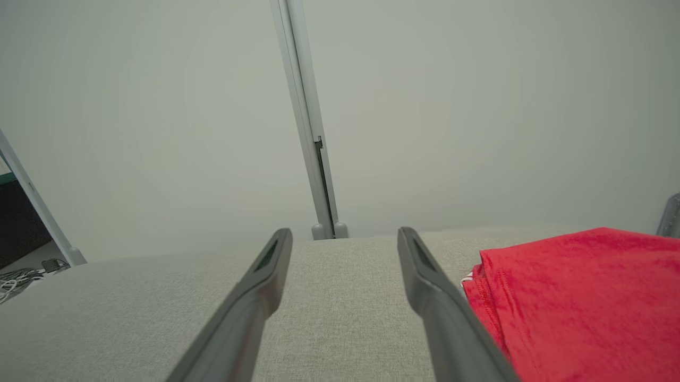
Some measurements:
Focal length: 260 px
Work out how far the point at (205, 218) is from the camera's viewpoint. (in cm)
That's 83.3 cm.
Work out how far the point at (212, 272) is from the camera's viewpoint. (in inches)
Depth: 16.3 in.
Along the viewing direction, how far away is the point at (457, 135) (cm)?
That's 65.1 cm.
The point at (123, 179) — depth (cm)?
Maybe 80.3 cm.
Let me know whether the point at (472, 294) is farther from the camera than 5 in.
Yes
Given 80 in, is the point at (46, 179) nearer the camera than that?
Yes
